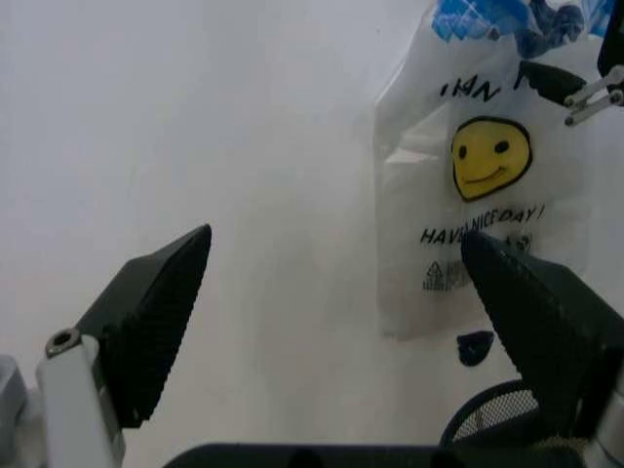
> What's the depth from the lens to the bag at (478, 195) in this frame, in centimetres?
Its depth is about 44.2 centimetres.
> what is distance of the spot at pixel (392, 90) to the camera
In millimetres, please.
It's roughly 399 millimetres from the lens.
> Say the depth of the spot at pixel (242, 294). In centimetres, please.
That's 43.1 centimetres.
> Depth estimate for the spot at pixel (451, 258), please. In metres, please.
I'd say 0.452 metres.
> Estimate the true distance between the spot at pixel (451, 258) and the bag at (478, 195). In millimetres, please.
Roughly 75 millimetres.
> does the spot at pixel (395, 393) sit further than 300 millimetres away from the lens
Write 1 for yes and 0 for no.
1
